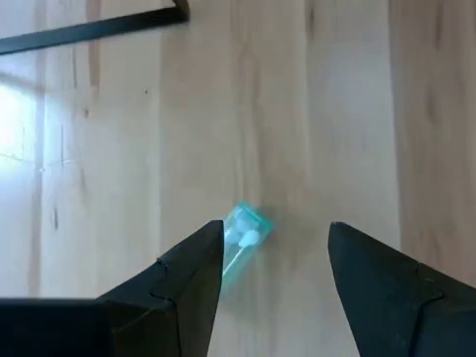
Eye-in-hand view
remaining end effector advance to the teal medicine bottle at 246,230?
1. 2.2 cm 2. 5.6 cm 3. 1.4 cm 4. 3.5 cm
2.
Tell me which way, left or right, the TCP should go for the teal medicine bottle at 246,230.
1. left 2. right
1.
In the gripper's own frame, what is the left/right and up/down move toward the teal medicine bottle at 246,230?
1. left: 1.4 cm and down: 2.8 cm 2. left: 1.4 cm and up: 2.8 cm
1.
